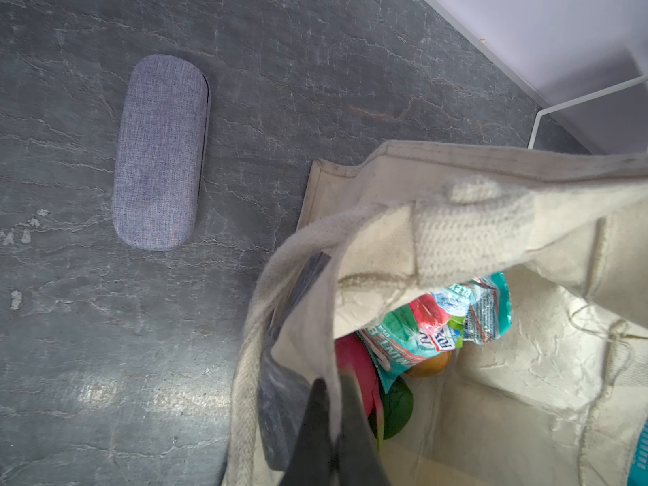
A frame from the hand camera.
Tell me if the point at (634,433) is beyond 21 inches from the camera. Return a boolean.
False
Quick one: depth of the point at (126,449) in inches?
Estimated at 10.1 inches.
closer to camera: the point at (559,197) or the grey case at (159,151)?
That's the point at (559,197).
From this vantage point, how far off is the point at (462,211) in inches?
3.2 inches from the camera.
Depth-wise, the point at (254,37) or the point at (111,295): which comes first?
The point at (111,295) is closer.
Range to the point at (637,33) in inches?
I'd say 15.4 inches.
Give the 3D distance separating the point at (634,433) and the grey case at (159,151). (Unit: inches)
Roughly 17.8 inches in a straight line.
